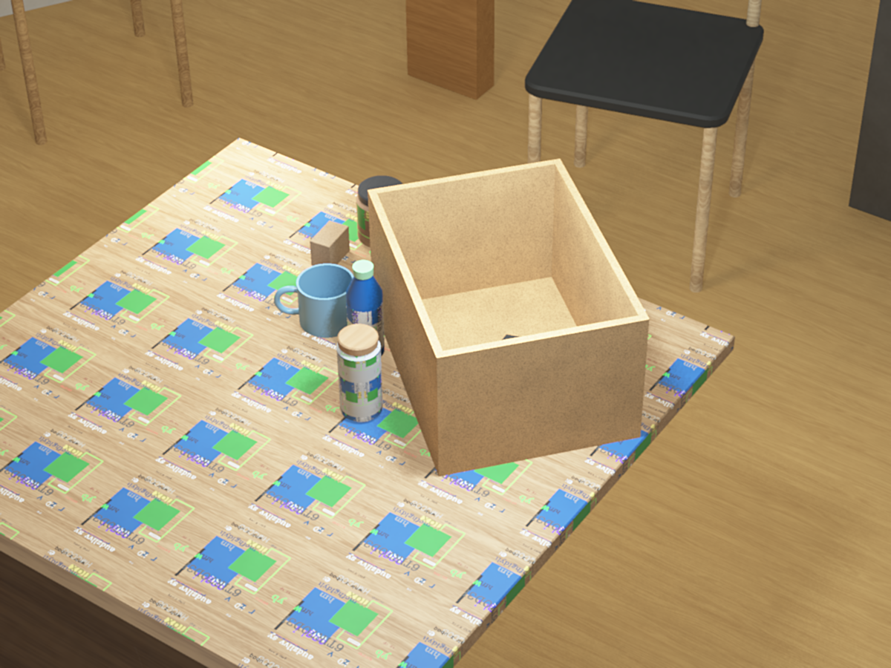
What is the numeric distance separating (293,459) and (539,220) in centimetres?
55.8

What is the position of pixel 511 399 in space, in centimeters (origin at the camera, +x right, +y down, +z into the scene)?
(9.1, 9.1, 263.8)

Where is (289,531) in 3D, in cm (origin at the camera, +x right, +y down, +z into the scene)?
(-21.2, 26.9, 261.5)

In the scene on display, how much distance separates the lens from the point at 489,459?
8.857 ft

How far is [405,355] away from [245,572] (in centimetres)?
42.4

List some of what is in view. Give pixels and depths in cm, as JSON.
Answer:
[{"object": "jar", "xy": [359, 372], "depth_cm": 271.5}, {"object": "box", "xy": [330, 244], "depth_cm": 303.1}]

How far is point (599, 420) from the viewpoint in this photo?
2.71 m

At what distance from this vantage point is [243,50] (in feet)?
16.50

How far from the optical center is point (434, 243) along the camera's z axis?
2.93m

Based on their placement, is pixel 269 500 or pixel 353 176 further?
pixel 353 176

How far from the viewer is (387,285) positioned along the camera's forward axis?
9.290 ft

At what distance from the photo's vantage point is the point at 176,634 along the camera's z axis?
212.6 centimetres

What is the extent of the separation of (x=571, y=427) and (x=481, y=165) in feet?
6.51

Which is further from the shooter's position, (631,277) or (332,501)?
(631,277)

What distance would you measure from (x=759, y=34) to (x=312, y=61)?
130.7 centimetres

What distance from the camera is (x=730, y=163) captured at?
4607 mm

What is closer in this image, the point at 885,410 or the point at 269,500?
the point at 269,500

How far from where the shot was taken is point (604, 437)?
8.966ft
